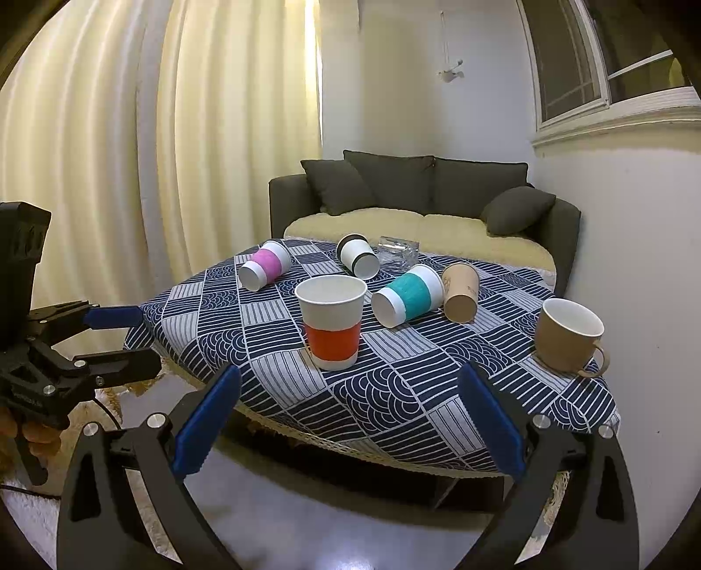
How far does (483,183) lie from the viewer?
118.2 centimetres

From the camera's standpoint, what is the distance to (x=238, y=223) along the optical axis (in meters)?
1.215

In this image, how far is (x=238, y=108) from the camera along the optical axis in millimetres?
1007

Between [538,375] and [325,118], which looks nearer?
[538,375]

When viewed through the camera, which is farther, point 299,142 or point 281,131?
point 299,142

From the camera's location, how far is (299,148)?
61.10 inches

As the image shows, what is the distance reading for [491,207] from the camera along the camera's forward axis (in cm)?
104.8

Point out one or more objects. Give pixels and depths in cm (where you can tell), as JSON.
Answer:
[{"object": "clear glass", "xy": [398, 252]}, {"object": "red band", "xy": [334, 346]}, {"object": "blue patterned cloth", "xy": [394, 394], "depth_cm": 25.6}, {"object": "pink-banded cup", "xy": [264, 265], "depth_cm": 47.3}, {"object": "black-banded cup", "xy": [358, 255], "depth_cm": 50.6}, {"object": "teal-banded cup", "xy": [408, 295], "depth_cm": 35.4}]

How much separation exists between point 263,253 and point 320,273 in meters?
0.128

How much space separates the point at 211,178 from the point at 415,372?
114.7cm

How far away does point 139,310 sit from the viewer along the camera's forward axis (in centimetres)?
18.4

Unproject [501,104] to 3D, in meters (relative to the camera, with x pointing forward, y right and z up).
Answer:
(1.092, 0.908, 1.093)

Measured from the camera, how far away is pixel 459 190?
1266mm

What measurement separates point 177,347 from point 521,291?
64.7 cm

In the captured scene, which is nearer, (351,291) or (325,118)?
(351,291)

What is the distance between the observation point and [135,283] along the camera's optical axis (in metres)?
0.719

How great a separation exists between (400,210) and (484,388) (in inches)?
53.43

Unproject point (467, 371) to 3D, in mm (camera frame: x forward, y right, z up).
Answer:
(101, 50, -33)
